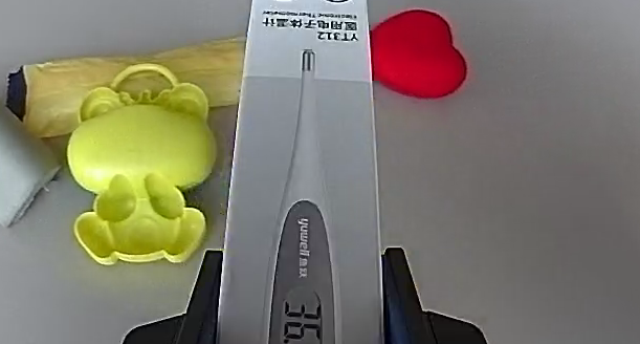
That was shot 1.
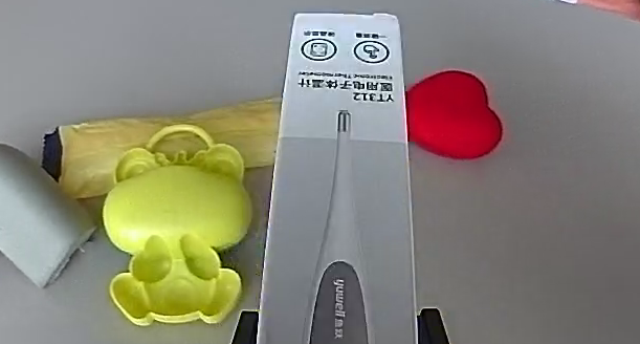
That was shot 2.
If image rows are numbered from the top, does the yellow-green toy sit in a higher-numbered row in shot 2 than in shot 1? yes
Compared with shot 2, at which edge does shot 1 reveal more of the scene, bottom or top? bottom
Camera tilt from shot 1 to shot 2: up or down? up
